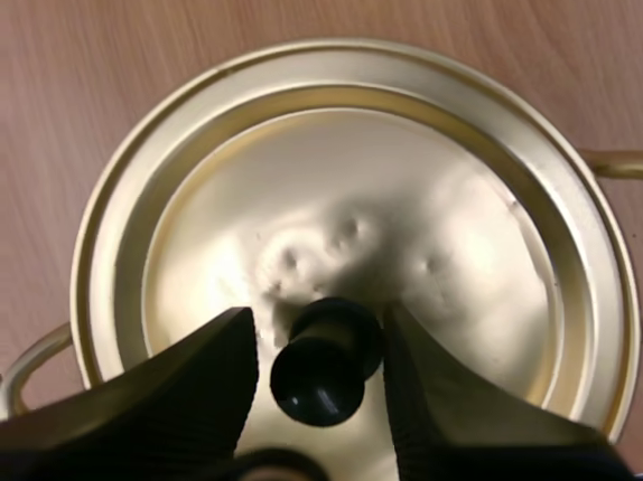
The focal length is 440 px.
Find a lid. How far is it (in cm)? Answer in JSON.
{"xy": [370, 172], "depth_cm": 12.8}
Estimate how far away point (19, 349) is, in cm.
24.2
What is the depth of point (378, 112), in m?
0.125
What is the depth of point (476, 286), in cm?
12.8
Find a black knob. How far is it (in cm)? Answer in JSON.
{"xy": [332, 352], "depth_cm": 10.2}
